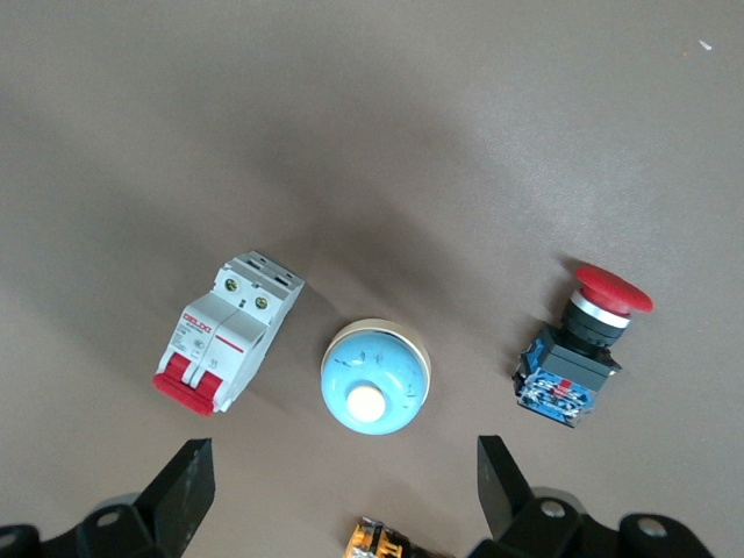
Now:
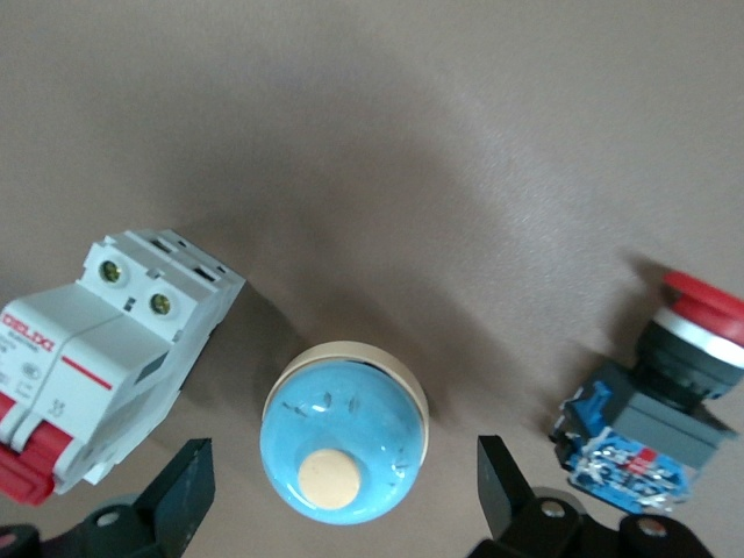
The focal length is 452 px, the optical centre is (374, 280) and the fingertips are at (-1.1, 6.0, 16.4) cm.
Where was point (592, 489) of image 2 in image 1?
[532, 407]
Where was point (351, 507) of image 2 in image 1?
[380, 421]
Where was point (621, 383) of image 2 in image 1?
[549, 339]
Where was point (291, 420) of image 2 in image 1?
[340, 369]
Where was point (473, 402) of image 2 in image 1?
[460, 356]
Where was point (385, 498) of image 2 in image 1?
[402, 416]
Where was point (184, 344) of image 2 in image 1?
[273, 325]
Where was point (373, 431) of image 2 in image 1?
[392, 375]
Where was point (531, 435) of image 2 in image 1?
[500, 377]
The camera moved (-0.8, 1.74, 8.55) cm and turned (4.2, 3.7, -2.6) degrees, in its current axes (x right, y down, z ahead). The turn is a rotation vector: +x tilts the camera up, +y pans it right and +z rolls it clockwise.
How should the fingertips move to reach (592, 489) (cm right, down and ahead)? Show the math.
Same point in image 1: (532, 407)
Lens distortion: small
With the camera's turn undone = (532, 407) rotated by (-4.2, -3.7, 2.6) degrees = (497, 447)
Disparity in x = 497 − 592 = -95 px
Pixels from centre = 497 − 374 = 123 px
Depth = (focal length × move right − pixels from centre × move ahead) / disparity = (452 × (-0.8) − 123 × 8.55) / (-95) = (-361.6 − 1051.65) / (-95) = -1413.25 / (-95) = 14.9 cm
Right of the camera = (x − centre x) × depth / focal length = (592 − 374) × 14.9 / 452 = 7.2 cm
Down from the camera = (y − centre y) × depth / focal length = (489 − 280) × 14.9 / 452 = 6.9 cm
From the fingertips = (right, down, depth) − fingertips = (7.2, 6.9, 14.9) − (-1.1, 6.0, 16.4) = (8.3, 0.9, -1.5) cm
Would the fingertips close on that exact spot? no
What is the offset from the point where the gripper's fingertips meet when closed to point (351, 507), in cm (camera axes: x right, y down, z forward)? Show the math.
Same point in image 1: (380, 421)
Lens distortion: small
With the camera's turn undone = (380, 421) rotated by (-4.2, -3.7, 2.6) degrees = (343, 458)
Disparity in y = 458 − 507 = -49 px
Pixels from centre = 458 − 280 = 178 px
Depth = (focal length × move down − pixels from centre × move ahead) / disparity = (452 × 1.74 − 178 × 8.55) / (-49) = (786.48 − 1521.9) / (-49) = -735.42 / (-49) = 15.0 cm
Right of the camera = (x − centre x) × depth / focal length = (351 − 374) × 15.0 / 452 = -0.8 cm
Down from the camera = (y − centre y) × depth / focal length = (507 − 280) × 15.0 / 452 = 7.5 cm
From the fingertips = (right, down, depth) − fingertips = (-0.8, 7.5, 15.0) − (-1.1, 6.0, 16.4) = (0.3, 1.5, -1.4) cm
Would the fingertips close on that exact spot? maybe
